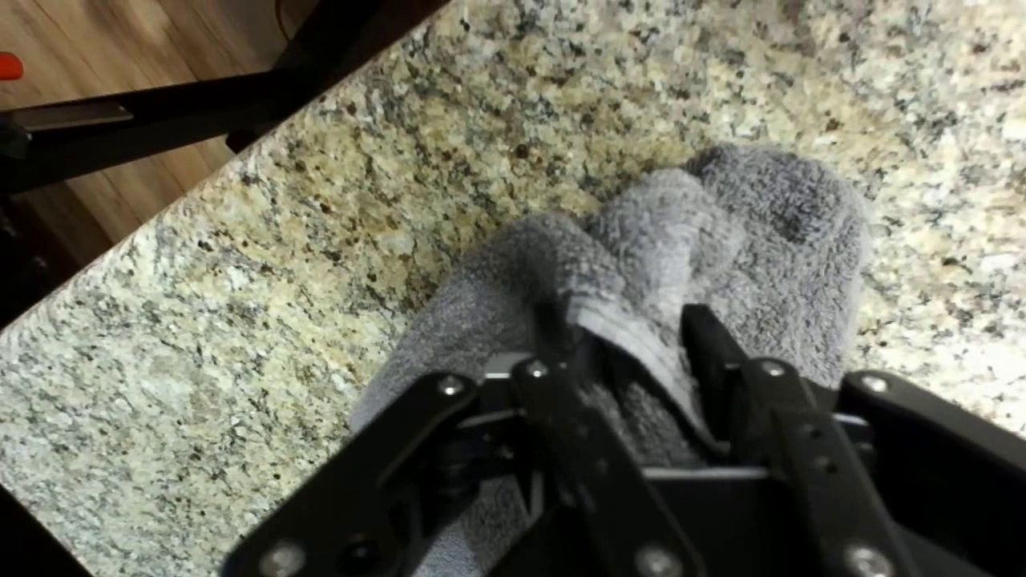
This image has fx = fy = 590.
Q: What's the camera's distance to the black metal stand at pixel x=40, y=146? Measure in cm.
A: 61.8cm.
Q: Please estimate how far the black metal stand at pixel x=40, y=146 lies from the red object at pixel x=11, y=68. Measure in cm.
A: 101.6cm.
